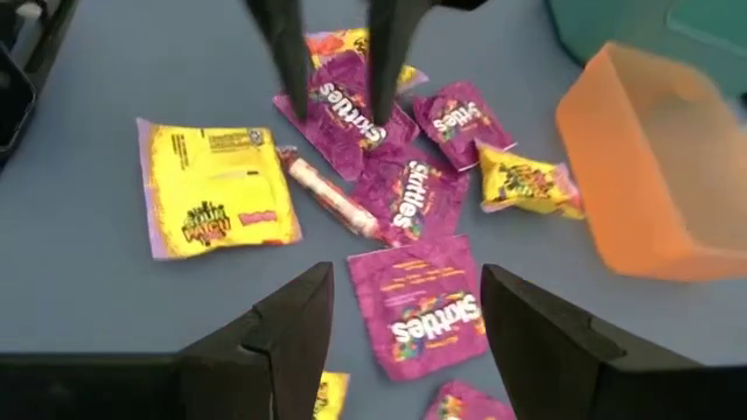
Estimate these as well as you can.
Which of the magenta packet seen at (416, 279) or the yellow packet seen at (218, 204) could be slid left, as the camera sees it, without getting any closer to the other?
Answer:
The yellow packet
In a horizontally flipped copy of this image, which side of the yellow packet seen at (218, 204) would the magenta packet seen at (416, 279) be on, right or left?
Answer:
Left
